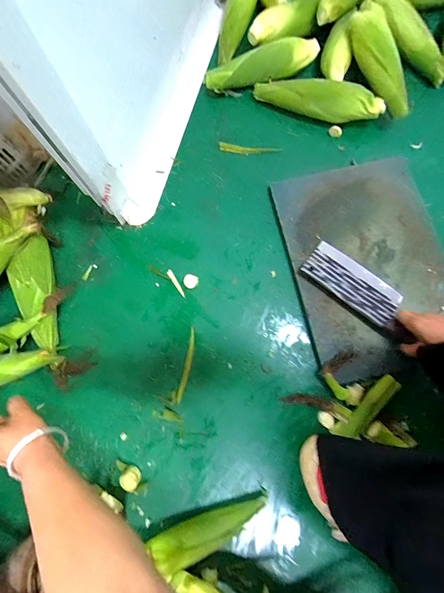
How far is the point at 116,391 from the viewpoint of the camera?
513 mm

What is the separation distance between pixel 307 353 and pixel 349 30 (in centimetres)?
71.3

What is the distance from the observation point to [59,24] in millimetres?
526

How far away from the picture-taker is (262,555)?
17.91 inches

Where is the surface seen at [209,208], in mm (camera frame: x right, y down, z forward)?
(-27, -197, 600)

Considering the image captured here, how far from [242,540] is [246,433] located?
0.546 ft

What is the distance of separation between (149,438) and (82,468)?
5.01 inches

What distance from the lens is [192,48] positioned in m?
0.64

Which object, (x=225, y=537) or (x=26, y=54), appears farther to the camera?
(x=26, y=54)

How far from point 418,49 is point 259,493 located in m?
1.02

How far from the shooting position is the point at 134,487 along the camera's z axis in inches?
18.13

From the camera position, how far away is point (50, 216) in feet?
1.93

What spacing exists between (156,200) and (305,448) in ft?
1.89

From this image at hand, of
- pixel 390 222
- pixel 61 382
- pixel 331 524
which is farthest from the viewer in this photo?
pixel 390 222

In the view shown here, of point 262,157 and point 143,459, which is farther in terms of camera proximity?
point 262,157

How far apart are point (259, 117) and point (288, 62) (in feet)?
0.44

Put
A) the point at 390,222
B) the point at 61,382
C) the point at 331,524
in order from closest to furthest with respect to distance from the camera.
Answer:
the point at 331,524 < the point at 61,382 < the point at 390,222

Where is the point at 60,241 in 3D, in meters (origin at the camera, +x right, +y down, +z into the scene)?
(-0.347, -0.118, 0.577)

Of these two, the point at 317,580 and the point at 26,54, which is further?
the point at 26,54

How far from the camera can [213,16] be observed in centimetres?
68.0

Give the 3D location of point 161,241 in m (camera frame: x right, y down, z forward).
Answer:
(-0.131, -0.118, 0.577)

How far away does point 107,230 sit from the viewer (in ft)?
1.93

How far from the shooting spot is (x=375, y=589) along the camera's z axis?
43.8 cm
